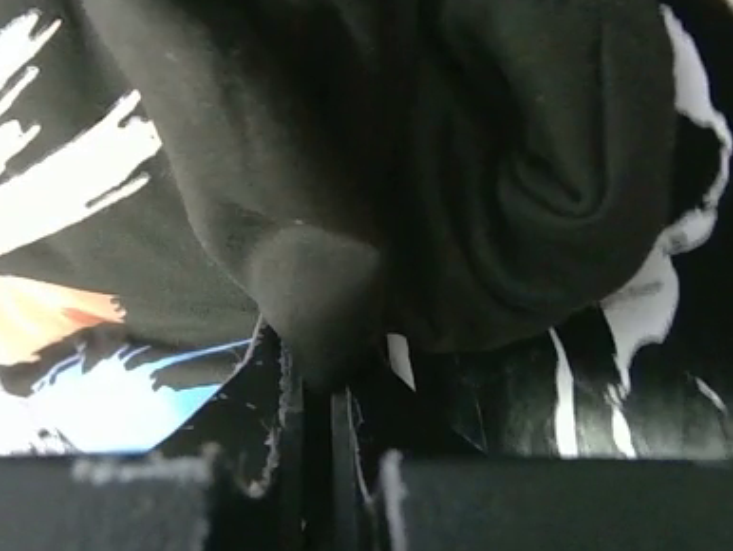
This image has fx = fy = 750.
The z-distance from the camera to the point at (714, 156) is nine centimetres.
The distance between the lens and the point at (652, 496) is three centimetres.
The depth of the point at (443, 103) is ten centimetres.
The distance between the camera and the point at (314, 168) comes out to nine centimetres.
